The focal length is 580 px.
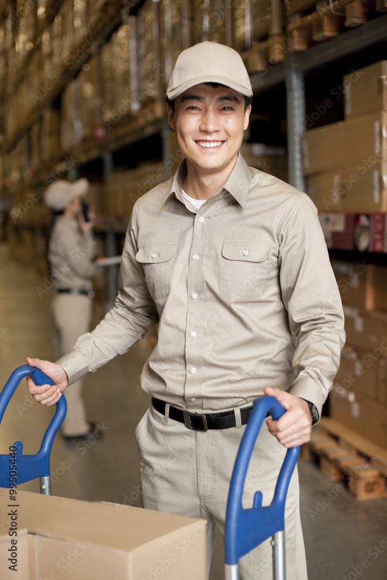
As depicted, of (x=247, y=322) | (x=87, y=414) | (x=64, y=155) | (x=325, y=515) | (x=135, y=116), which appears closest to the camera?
(x=247, y=322)

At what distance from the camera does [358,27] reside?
2873 mm

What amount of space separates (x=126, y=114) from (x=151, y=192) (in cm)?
489

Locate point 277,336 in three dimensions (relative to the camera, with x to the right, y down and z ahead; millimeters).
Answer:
(237, 131, 1636)

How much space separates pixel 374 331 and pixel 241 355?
1.86 metres

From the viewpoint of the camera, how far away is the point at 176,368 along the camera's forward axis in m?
1.69

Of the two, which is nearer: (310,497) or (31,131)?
(310,497)

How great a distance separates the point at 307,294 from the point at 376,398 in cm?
202

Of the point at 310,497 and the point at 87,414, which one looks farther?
the point at 87,414

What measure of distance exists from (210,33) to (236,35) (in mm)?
394

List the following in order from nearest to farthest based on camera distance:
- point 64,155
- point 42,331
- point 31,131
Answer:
point 42,331 < point 64,155 < point 31,131

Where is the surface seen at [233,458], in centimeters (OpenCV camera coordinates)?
(11, 48, 164)

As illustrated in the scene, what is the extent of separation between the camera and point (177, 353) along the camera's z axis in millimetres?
1680

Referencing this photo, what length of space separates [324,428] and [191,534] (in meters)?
2.70

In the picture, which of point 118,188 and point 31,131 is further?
point 31,131

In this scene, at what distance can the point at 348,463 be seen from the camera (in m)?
3.29

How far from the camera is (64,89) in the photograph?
33.5ft

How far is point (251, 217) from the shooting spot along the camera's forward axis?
1.64 metres

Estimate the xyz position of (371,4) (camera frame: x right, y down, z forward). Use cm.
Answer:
(85, -137, 280)

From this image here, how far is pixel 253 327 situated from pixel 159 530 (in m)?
0.61

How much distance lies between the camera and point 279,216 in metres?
1.59

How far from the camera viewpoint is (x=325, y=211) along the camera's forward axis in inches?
139

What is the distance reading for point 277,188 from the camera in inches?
64.9
